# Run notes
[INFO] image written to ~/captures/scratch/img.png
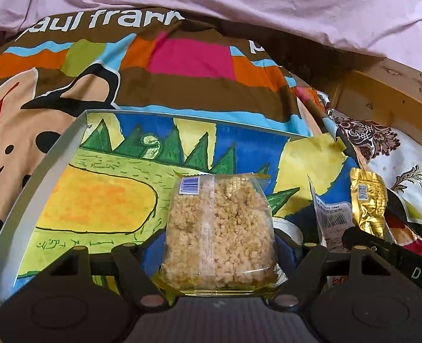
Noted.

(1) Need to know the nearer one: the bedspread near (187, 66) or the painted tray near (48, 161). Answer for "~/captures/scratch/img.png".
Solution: the painted tray
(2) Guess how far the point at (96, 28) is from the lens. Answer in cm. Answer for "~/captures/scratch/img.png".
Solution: 32.4 centimeters
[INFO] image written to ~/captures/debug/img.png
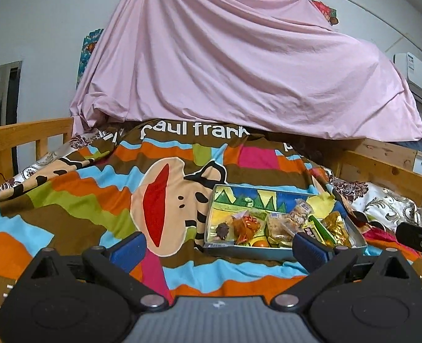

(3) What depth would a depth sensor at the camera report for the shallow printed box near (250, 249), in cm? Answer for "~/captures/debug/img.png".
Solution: 39.4 centimeters
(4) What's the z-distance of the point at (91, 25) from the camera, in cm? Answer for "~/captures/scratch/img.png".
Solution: 32.7 centimeters
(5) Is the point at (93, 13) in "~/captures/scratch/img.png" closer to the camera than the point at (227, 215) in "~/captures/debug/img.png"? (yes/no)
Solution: yes
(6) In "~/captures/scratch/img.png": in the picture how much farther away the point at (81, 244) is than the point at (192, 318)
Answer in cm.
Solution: 11.2 centimeters
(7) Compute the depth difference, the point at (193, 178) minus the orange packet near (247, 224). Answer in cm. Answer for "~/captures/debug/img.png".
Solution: 13.9 centimeters
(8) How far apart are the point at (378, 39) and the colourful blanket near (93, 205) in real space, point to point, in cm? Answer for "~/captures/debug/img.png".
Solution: 189.3 centimeters
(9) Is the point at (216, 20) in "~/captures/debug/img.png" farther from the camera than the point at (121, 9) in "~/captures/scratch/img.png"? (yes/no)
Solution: yes
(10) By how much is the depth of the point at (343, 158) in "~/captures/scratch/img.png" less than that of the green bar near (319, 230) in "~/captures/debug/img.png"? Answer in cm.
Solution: 18.4 centimeters
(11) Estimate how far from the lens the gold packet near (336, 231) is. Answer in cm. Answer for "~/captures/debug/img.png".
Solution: 42.9 centimeters
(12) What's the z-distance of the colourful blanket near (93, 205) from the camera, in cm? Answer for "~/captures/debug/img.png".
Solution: 39.4 centimeters
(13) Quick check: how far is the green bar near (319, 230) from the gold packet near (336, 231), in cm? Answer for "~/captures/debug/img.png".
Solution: 3.8 centimeters
